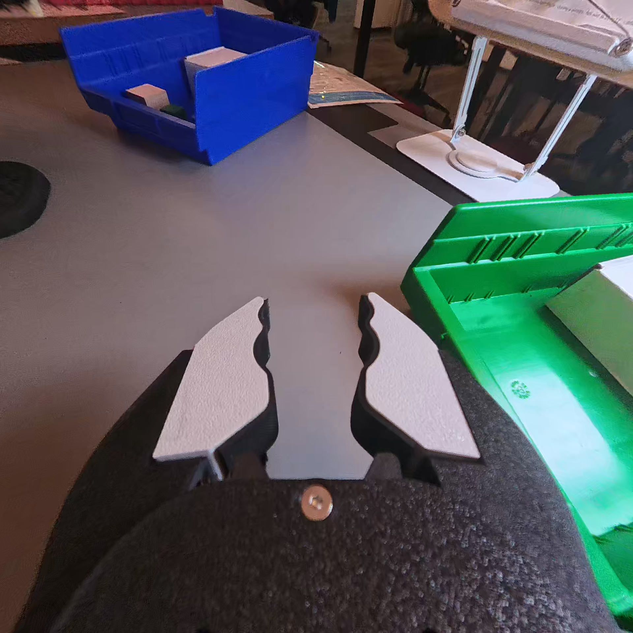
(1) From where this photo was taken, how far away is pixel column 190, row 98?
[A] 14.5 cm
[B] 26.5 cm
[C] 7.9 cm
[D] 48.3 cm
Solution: D
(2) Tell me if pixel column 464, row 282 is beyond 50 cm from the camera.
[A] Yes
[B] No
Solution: B
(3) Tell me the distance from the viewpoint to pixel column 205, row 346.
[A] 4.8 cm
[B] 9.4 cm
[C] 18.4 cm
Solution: B
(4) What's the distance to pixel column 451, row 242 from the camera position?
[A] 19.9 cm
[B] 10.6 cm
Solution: A
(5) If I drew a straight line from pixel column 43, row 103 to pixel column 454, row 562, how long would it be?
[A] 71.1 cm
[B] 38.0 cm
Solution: A
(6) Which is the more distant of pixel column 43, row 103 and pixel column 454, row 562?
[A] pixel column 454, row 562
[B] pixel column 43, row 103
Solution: B
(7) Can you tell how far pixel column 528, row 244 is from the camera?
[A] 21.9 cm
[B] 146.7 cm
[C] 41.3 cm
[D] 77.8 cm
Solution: A
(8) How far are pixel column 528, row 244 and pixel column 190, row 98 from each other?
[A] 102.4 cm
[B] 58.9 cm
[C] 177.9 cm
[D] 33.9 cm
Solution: B
